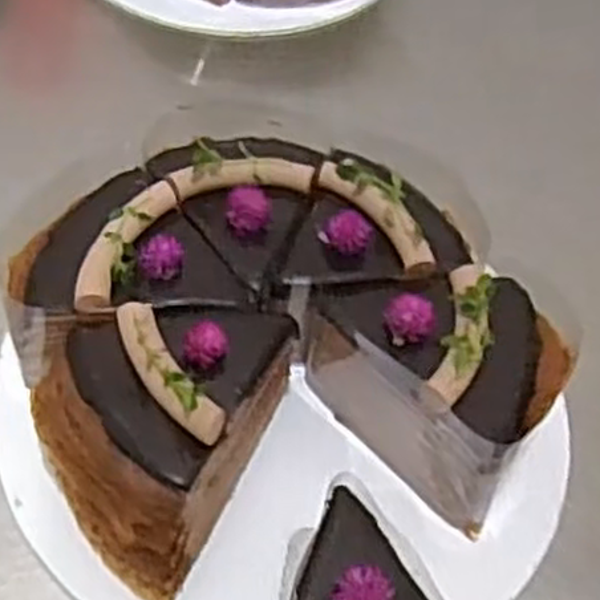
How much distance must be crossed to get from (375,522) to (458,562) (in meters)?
0.066

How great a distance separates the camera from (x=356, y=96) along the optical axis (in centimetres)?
48.6

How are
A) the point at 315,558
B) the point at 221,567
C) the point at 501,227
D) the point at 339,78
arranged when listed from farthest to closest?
the point at 339,78 → the point at 501,227 → the point at 221,567 → the point at 315,558

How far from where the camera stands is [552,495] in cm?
37.3

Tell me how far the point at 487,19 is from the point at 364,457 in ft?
0.931

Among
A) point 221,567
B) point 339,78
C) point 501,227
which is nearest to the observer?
point 221,567

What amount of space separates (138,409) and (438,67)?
277 millimetres

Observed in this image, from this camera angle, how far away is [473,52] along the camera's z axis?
0.520 metres

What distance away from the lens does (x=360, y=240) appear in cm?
35.5

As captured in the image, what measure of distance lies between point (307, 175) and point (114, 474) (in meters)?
0.132

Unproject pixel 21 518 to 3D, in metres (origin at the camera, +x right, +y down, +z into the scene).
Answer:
(-0.097, 0.076, 0.344)

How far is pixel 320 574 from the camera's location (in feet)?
0.966

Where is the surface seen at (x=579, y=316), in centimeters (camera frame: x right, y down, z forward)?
(11.5, 0.6, 42.1)

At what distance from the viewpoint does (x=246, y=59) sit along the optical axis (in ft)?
1.621

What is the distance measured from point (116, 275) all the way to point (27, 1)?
247 mm

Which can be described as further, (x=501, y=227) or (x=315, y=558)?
(x=501, y=227)

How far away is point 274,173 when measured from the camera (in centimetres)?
36.7

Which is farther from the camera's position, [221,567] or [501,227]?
[501,227]

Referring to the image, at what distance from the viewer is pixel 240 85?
1.590 ft

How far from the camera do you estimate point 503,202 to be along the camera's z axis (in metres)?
0.456

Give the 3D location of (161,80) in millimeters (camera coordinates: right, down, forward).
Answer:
(-69, -110, 479)

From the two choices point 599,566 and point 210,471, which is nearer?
point 210,471
